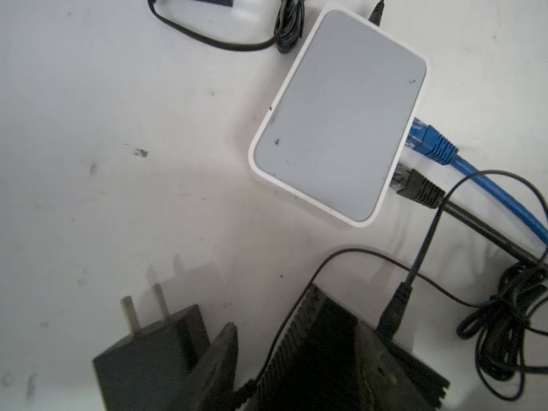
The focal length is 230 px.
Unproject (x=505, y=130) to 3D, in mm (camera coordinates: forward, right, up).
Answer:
(143, 157, 47)

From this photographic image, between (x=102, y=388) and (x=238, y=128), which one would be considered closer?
(x=102, y=388)

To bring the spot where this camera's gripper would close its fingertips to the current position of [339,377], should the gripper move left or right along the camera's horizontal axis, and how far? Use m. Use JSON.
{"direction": "right", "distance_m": 0.020}

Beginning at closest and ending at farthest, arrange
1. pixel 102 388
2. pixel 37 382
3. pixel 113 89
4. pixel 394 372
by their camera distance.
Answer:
1. pixel 394 372
2. pixel 102 388
3. pixel 37 382
4. pixel 113 89

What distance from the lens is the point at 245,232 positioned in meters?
0.126

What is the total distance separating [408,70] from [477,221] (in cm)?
9.2

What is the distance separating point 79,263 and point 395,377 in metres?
0.141

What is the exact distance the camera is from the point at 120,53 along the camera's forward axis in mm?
137

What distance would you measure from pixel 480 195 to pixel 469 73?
0.264 feet

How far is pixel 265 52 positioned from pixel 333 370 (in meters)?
0.161

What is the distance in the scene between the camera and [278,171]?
10.9 cm

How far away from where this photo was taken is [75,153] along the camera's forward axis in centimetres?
12.8

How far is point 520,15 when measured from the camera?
0.515 feet

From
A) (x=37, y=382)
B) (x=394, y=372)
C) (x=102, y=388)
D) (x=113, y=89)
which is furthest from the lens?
(x=113, y=89)

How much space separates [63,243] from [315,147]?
0.426 ft

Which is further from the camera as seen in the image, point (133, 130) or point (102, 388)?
point (133, 130)

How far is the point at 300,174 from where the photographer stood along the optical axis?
10.9 centimetres

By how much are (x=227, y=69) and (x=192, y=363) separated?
0.141 m

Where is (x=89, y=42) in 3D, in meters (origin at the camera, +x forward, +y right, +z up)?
(0.137, -0.102, 0.086)

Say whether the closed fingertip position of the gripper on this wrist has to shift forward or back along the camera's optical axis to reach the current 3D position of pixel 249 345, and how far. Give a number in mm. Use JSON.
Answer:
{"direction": "forward", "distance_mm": 24}

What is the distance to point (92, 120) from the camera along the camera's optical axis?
5.15 inches

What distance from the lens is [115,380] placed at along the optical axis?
0.093 meters

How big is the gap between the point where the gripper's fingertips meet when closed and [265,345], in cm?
3.1

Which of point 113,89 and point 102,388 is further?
point 113,89

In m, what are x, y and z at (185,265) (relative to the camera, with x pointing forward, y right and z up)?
(0.122, -0.044, -0.028)

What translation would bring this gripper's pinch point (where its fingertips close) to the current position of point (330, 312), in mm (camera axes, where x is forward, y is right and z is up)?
(2, 17, 7)

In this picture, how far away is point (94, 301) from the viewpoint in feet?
0.388
